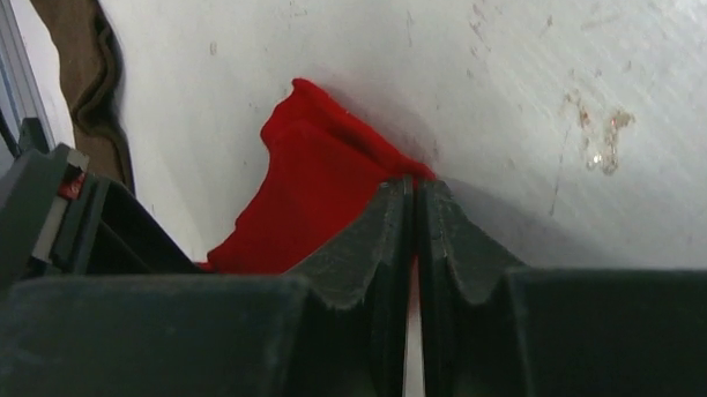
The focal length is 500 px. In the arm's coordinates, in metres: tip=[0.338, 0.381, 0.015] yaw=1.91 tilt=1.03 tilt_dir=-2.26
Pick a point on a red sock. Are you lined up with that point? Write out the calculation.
Red sock: at (334, 159)
Spot straight below the gripper: (428, 183)
Offset right in the picture ~ -0.036 m
Offset up in the picture ~ 0.005 m
Picture right, in the arm's axes = (cos(yaw), sin(yaw)) = (cos(1.91), sin(1.91)) = (-0.333, 0.943)
Picture up, in the arm's axes = (-sin(yaw), cos(yaw)) = (-0.943, -0.333)
Move = offset right * picture right + offset up * picture up = -0.036 * (-0.333, 0.943) + 0.005 * (-0.943, -0.333) = (0.007, -0.036) m
Goal = tip + move = (0.338, 0.381) + (0.007, -0.036) = (0.345, 0.345) m
Distance to move = sqrt(0.007**2 + (-0.036)**2) = 0.037 m
Lined up (within 0.02 m)? 0.037 >= 0.02, so no
